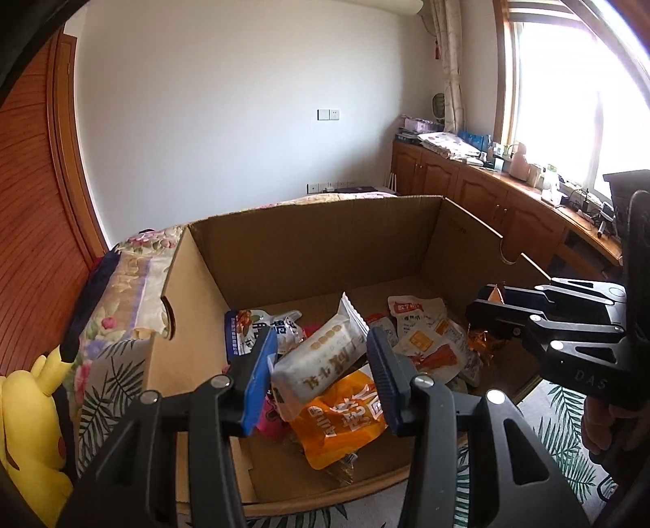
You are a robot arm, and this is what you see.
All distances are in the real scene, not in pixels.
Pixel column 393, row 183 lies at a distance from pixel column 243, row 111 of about one hundred thirty-six centimetres.
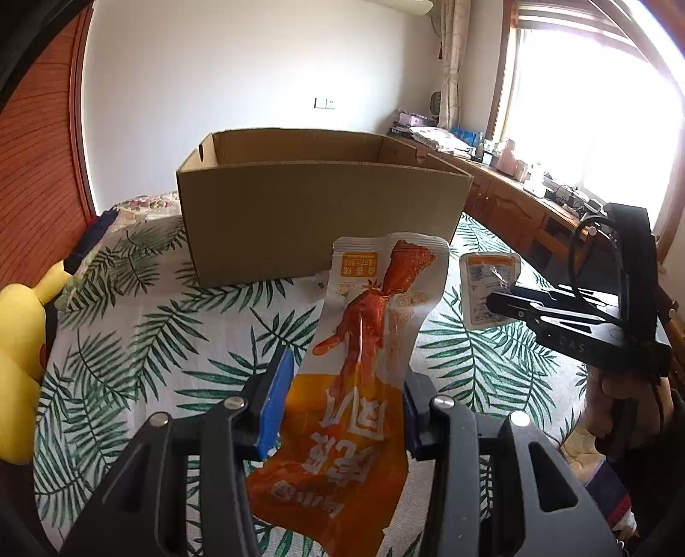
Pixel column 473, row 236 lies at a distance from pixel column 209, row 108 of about one hundred eighty-nine centimetres.
